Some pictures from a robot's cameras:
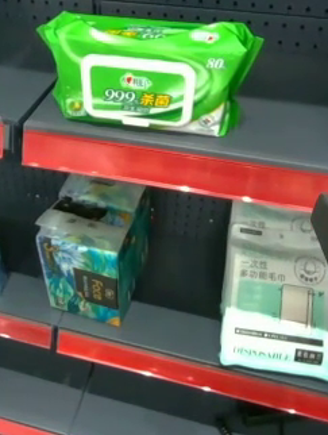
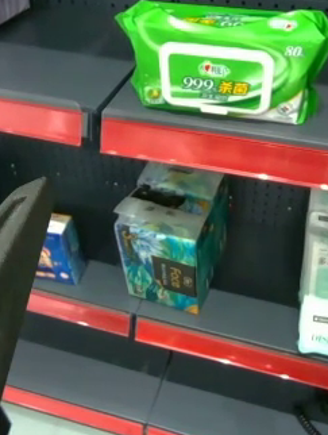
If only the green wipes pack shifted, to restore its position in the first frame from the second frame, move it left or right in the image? Left.
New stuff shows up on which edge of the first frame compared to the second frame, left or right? Right.
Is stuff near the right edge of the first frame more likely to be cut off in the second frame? Yes.
